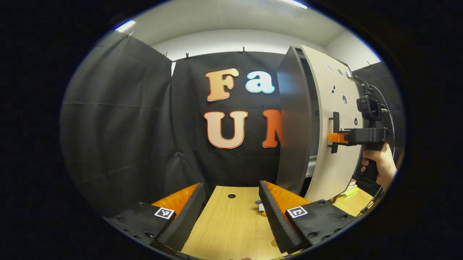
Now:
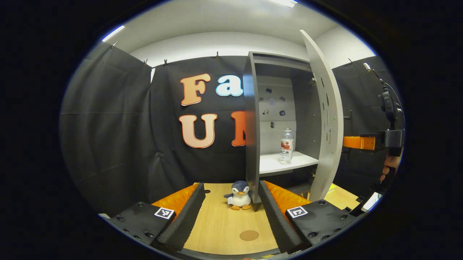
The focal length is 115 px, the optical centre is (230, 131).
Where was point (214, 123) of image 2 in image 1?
[244, 121]
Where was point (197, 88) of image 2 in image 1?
[225, 83]
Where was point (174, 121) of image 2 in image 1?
[198, 118]
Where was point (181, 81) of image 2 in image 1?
[207, 75]
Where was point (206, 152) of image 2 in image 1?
[233, 153]
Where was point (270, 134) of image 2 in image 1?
hidden
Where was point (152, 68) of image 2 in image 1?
[173, 61]
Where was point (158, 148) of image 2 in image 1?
[179, 147]
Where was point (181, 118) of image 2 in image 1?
[206, 115]
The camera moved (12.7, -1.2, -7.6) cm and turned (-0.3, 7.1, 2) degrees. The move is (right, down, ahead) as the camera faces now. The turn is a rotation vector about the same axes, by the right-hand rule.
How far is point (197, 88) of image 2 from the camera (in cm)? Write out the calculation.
Match in image 1: (225, 83)
Lens distortion: too large to triangulate
Estimated depth: about 94.4 cm
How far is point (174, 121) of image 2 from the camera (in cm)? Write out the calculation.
Match in image 1: (198, 118)
Lens distortion: small
Without the rotation = (198, 118) rotated by (0.3, -7.1, -2) degrees = (182, 118)
Parallax in x = 182 - 174 = 8 px, too small to triangulate
Estimated depth: about 94.7 cm
